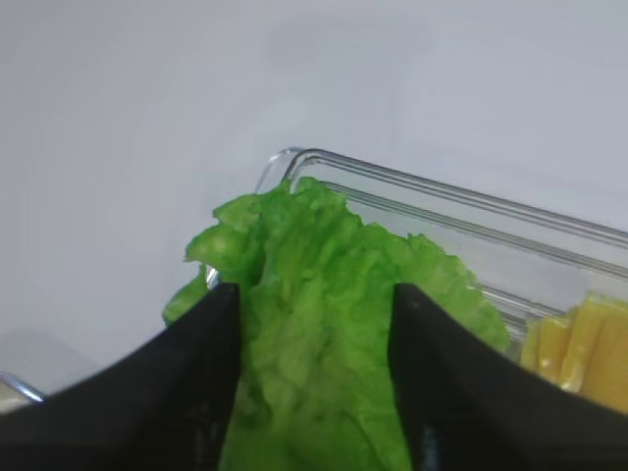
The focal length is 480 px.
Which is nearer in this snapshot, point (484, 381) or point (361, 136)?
point (484, 381)

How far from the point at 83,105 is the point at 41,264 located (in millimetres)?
110

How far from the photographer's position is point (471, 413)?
2.51 inches

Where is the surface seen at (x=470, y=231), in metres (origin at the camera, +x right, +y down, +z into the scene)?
(0.060, 0.004, 0.188)

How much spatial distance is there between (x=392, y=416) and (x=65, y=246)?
204 mm

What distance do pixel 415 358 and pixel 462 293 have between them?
0.09 meters

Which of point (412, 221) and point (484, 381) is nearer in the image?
point (484, 381)

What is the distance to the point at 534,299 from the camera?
184 mm

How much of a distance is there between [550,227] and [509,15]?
149 millimetres

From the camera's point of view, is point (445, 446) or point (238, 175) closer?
point (445, 446)

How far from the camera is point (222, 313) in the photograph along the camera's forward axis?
10.0cm

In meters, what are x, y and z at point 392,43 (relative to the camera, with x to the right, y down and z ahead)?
(0.044, -0.105, 0.284)

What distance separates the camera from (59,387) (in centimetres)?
23.6

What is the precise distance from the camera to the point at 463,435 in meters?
0.07

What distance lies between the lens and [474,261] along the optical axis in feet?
0.62

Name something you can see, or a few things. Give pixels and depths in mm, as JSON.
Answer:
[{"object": "cheese", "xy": [583, 349], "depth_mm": 166}, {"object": "lettuce", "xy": [324, 392], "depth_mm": 164}]

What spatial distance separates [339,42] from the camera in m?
0.29

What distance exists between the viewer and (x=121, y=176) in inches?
11.17
